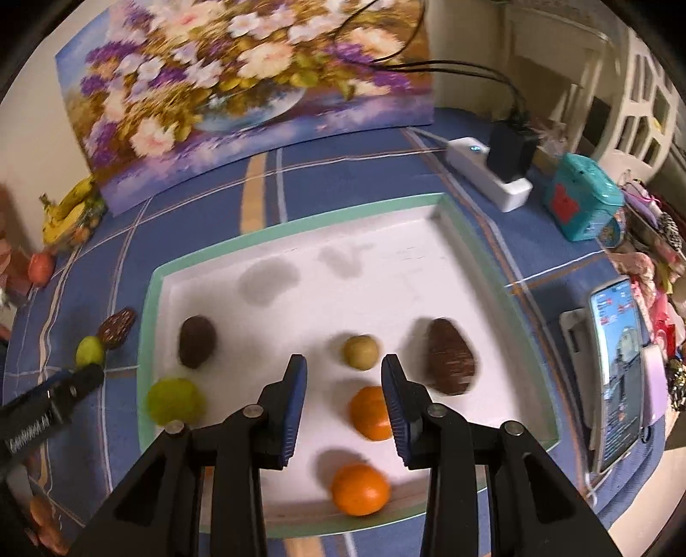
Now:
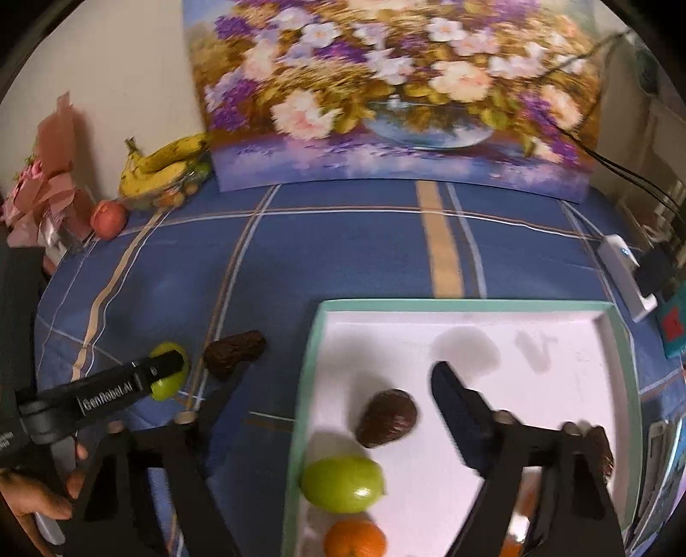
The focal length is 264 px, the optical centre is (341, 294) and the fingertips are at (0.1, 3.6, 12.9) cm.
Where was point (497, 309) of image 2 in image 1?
[287, 235]
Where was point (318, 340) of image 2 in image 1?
[155, 302]
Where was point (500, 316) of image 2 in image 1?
[299, 239]
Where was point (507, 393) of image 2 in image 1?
[308, 305]
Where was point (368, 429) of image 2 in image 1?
[185, 357]
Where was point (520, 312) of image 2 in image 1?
[317, 229]
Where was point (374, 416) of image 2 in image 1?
[185, 346]
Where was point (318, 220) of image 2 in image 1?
[172, 215]
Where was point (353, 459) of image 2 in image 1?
[173, 381]
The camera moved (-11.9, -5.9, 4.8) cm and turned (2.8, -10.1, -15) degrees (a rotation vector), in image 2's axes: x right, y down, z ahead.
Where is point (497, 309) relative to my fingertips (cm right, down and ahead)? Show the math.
In image 1: (287, 235)
Lens distortion: too large to triangulate
Depth by eye ≈ 18.3 cm
Right of the camera ≈ 12.4 cm
Down from the camera ≈ 1.2 cm
From the fingertips = (right, down, depth) - fingertips = (12.4, 1.2, 18.3) - (0.1, 3.6, 12.9) = (12.3, -2.4, 5.4) cm
If I closed now, would that point be between the fingertips? no
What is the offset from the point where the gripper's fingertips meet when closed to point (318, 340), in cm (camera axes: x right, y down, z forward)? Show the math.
In image 1: (155, 302)
Lens distortion: too large to triangulate
Depth by eye ≈ 18.5 cm
Right of the camera = (x - centre x) · depth / focal length = (318 - 341) · 18.5 / 264 = -1.6 cm
Down from the camera = (y - centre y) · depth / focal length = (340 - 294) · 18.5 / 264 = 3.2 cm
From the fingertips = (right, down, depth) - fingertips = (-1.6, 3.2, 18.5) - (0.1, 3.6, 12.9) = (-1.7, -0.4, 5.6) cm
If I closed now, would that point be between the fingertips? no
